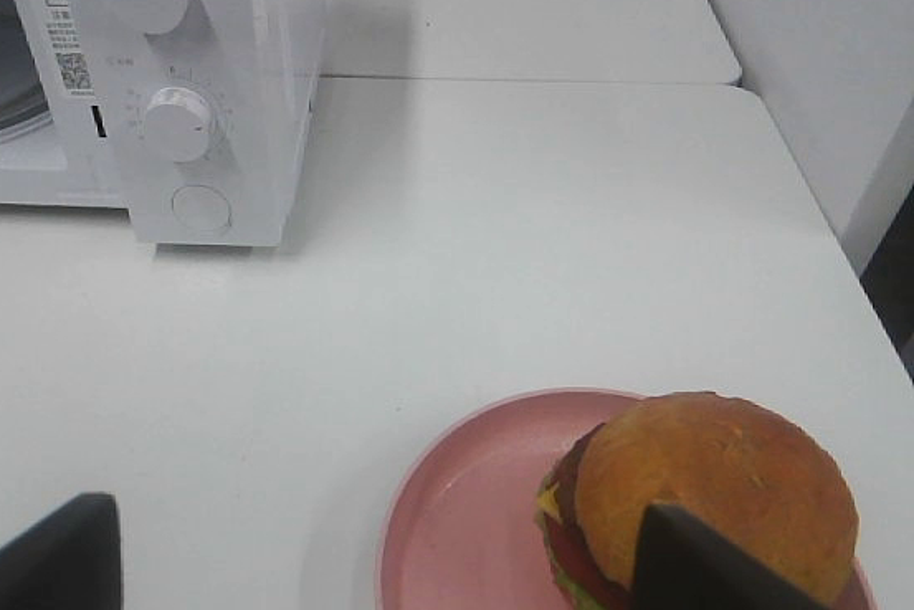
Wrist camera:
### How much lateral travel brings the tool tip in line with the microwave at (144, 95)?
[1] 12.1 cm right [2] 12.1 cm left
[2] 12.1 cm left

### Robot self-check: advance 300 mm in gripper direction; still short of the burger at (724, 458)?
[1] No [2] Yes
[1] No

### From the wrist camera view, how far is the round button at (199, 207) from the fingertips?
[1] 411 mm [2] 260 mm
[1] 411 mm

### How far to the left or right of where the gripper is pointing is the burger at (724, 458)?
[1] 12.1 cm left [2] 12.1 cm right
[2] 12.1 cm right

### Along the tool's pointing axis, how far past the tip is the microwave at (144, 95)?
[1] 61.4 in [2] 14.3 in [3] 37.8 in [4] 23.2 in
[2] 14.3 in

